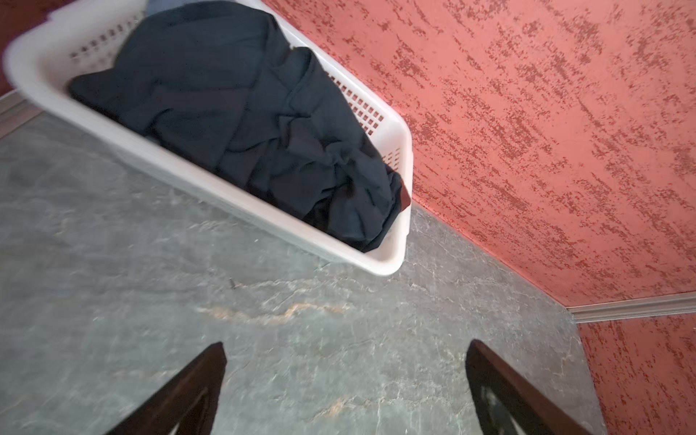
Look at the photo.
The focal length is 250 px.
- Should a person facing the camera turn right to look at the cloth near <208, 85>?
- Yes
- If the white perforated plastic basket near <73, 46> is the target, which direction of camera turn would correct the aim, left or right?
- Left
